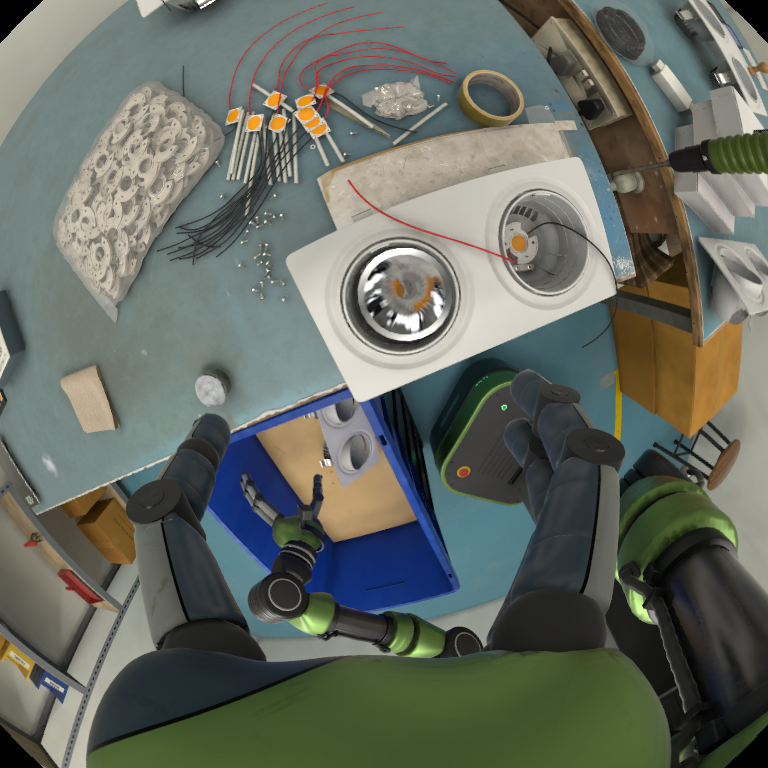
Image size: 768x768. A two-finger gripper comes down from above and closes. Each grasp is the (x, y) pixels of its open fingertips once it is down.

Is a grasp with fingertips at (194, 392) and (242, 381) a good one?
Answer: Yes

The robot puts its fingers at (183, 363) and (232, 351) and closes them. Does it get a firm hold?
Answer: No

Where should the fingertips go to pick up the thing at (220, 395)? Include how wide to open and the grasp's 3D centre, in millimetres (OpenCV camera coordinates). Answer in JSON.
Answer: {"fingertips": [[200, 364], [233, 404]], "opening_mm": 60, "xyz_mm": [-191, 1, 317]}

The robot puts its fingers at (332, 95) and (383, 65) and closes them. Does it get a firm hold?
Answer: No

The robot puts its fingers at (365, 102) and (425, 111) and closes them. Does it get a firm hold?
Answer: Yes

